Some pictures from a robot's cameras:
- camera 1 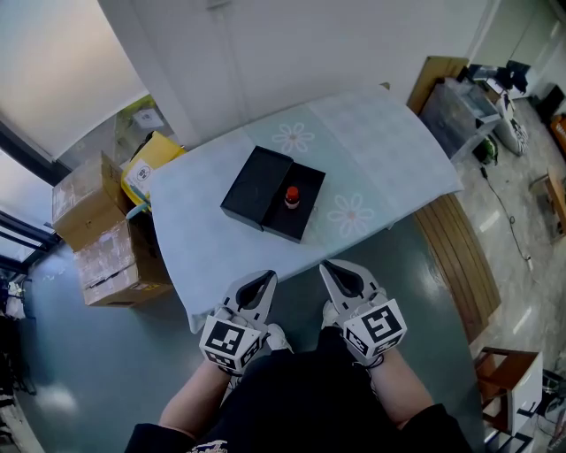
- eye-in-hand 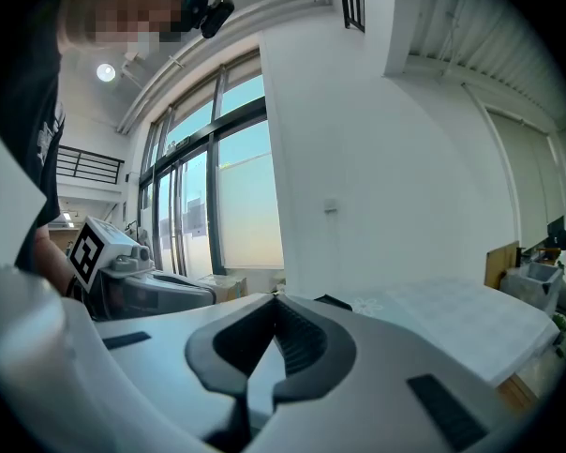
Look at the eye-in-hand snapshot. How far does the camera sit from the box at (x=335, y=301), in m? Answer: 0.44
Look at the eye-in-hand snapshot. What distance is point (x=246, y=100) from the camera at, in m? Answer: 1.51
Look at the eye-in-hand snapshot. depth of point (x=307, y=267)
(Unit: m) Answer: 0.94
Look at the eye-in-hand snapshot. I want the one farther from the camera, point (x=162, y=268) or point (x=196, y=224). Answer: point (x=162, y=268)
